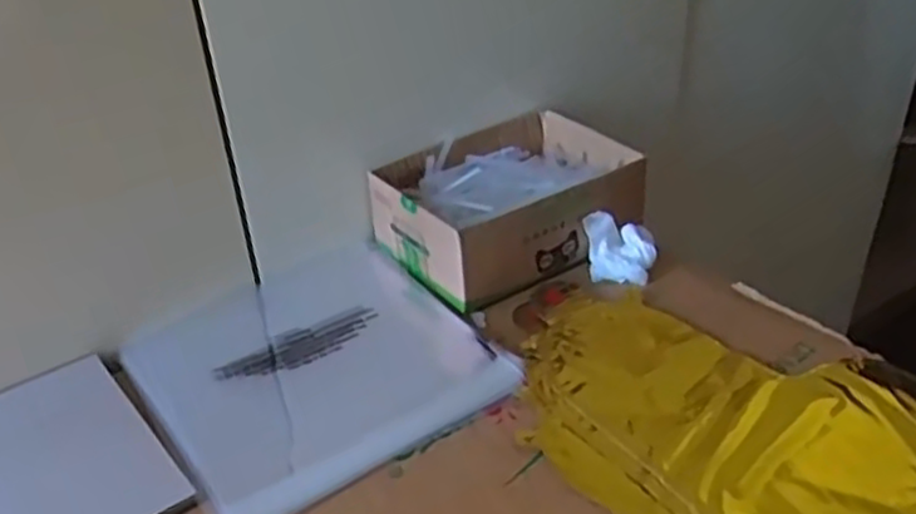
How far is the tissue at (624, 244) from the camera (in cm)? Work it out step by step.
Edge pixels: (600, 210), (600, 282)
True size ≈ 5.4 cm
Size in pixels = 282 - 210 = 72 px
Focal length ≈ 860 px
Distance = focal length · true size / size in pixels = 860 · 5.4 / 72 = 64.5 cm
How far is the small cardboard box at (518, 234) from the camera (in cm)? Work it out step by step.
Edge pixels: (391, 253), (642, 154)
True size ≈ 21.8 cm
Size in pixels = √((642 - 391)² + (253 - 154)²) = 270 px
Distance = focal length · true size / size in pixels = 860 · 21.8 / 270 = 69.4 cm
